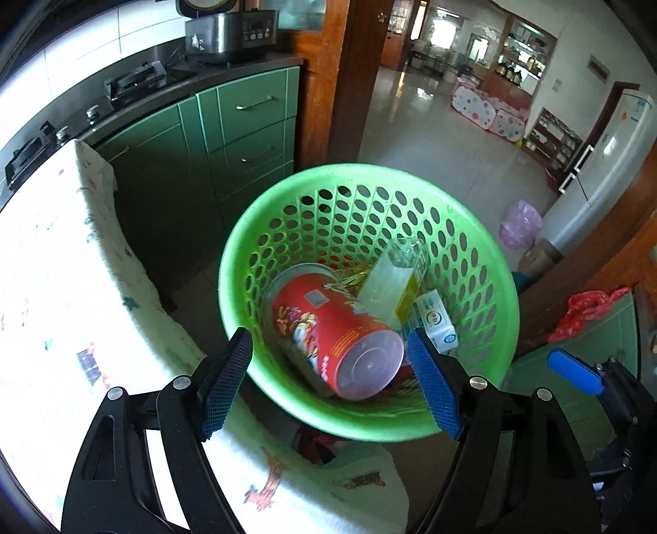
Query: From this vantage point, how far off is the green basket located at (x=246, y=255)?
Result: approximately 20.0 centimeters
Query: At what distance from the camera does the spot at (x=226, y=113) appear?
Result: approximately 60.6 centimeters
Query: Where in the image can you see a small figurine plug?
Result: not in this picture
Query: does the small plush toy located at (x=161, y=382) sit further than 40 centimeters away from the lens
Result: can't see any small plush toy
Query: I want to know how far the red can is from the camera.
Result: approximately 15.7 centimeters
